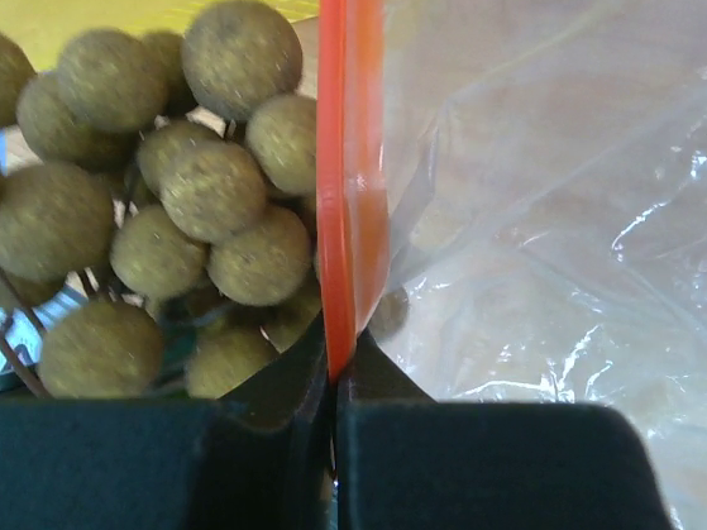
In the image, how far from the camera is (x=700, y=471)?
269mm

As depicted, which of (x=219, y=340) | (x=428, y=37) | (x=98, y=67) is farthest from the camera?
(x=428, y=37)

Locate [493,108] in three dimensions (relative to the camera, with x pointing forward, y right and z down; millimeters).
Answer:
(285, 83, -92)

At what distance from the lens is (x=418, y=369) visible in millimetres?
349

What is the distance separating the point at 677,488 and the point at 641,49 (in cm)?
24.2

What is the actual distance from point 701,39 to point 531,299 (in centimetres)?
15.7

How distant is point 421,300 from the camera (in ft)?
1.12

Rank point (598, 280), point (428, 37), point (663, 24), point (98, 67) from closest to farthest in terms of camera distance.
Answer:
point (98, 67) < point (663, 24) < point (598, 280) < point (428, 37)

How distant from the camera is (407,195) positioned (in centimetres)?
32.4

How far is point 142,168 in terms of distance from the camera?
13.2cm

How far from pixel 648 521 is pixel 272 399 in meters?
0.06

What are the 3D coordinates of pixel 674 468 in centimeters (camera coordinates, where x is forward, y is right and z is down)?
(27.4, 18.2, 11.5)

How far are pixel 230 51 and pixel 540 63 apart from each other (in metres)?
0.21

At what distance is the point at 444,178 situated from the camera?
12.20 inches

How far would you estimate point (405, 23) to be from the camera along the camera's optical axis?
30.1 cm

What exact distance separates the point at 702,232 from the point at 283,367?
24.4 centimetres

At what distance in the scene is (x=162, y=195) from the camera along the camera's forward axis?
0.12m

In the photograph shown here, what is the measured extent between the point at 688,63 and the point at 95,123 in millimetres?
261

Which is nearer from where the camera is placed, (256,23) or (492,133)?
(256,23)

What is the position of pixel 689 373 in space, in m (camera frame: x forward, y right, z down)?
(0.259, 0.181, 0.058)

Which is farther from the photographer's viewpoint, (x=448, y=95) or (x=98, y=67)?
(x=448, y=95)

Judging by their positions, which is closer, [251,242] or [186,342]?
[251,242]

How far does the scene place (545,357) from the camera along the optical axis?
0.980ft
